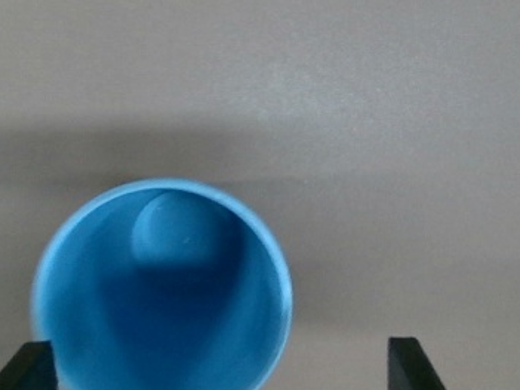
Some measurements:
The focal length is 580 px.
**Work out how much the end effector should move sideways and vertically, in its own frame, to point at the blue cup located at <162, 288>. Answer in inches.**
Left by 1.4 inches; down by 0.9 inches.

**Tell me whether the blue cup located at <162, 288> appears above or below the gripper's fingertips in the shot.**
Above.

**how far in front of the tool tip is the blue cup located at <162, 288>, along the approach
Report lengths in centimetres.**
Roughly 10.9 centimetres.

